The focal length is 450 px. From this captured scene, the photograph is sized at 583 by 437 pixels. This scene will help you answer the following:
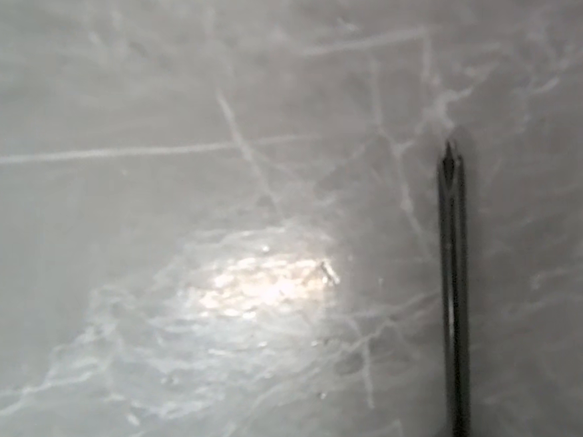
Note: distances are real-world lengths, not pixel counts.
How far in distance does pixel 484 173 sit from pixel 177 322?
2.39 inches

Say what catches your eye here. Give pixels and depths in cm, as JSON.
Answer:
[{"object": "shaft", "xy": [456, 289], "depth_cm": 7.2}]

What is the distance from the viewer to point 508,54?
5.7cm

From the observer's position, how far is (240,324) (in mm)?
89

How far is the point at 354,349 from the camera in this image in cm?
8.3

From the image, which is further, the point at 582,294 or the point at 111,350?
the point at 111,350

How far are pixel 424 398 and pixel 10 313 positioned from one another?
0.076 m

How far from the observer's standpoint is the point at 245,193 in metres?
0.079

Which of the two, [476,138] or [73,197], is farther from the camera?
[73,197]

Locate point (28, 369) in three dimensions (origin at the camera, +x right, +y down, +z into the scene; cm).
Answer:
(-4.6, 2.7, 10.7)

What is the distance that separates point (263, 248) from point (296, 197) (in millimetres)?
11

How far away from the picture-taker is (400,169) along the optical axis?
0.069m

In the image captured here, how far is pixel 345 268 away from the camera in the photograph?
7.8 cm

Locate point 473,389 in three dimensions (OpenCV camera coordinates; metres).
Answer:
(0.033, 0.030, 0.078)

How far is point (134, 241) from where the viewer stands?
8.9cm

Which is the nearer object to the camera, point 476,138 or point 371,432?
point 476,138

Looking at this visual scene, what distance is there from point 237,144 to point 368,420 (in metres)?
0.054

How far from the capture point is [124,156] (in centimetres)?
8.3
